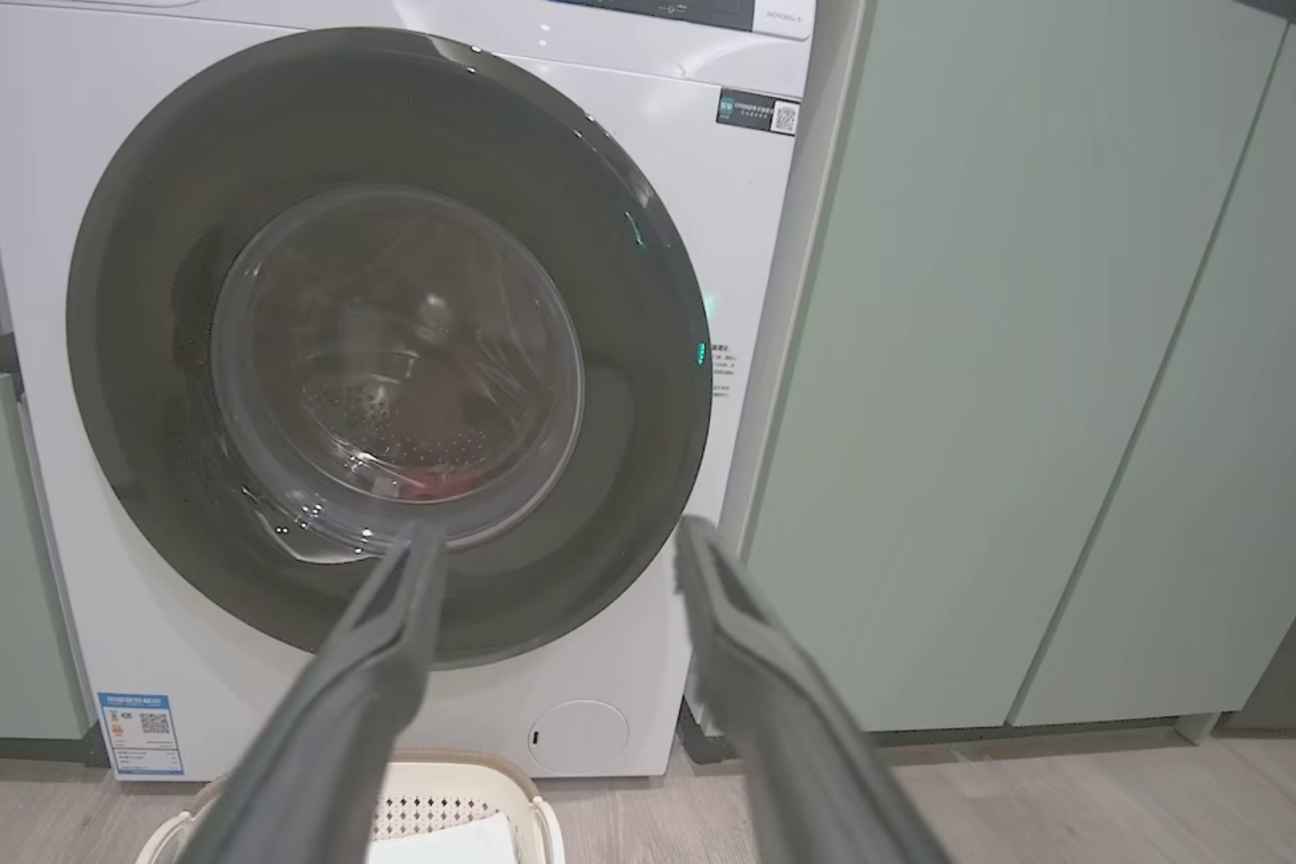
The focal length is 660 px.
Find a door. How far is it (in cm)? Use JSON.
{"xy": [142, 291], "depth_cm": 48.3}
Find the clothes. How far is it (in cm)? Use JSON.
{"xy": [424, 484], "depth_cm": 61.6}
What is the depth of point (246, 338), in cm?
54.4
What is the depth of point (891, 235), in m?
0.565
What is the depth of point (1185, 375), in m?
0.672
